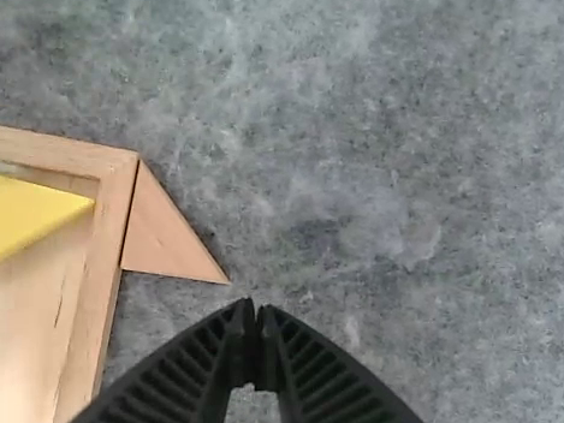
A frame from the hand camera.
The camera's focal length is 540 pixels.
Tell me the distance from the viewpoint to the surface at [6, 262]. The depth is 17.4 cm.
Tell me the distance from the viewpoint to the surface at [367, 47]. The depth is 18.7 cm.
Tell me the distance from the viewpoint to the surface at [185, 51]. The depth is 18.2 cm.
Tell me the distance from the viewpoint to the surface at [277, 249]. The depth is 18.0 cm.
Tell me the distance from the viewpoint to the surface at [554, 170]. The depth is 18.9 cm.
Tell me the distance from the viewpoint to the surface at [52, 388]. The depth is 17.1 cm.
